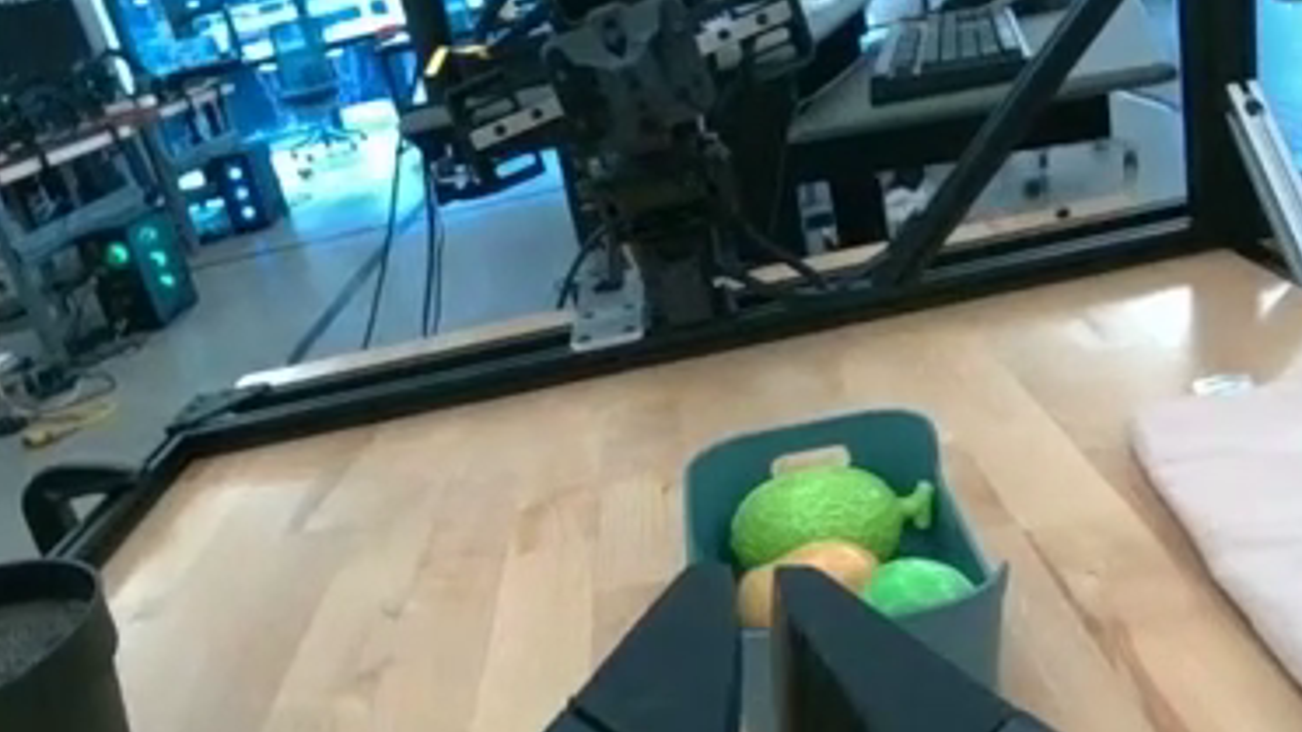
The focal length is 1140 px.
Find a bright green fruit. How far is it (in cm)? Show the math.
Pixel: (831, 502)
Edges: (735, 519), (930, 508)
Apparent size = √((930 - 735)² + (519 - 508)²) = 195 px
True size ≈ 7.9 cm
Depth = focal length · true size / apparent size = 1140 · 7.9 / 195 = 46.2 cm
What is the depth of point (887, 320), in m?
0.758
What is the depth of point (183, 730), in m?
0.482
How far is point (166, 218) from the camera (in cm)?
464.3
